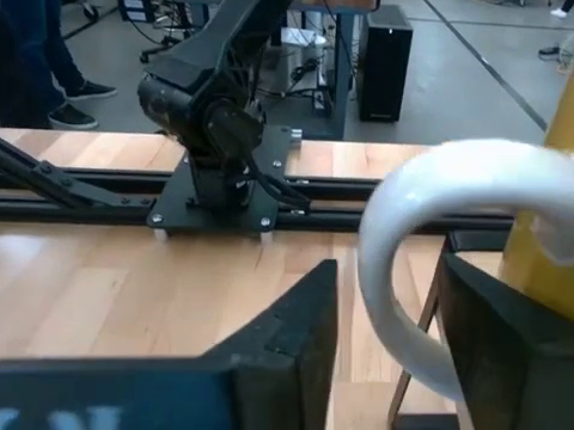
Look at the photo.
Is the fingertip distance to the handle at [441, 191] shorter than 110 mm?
yep
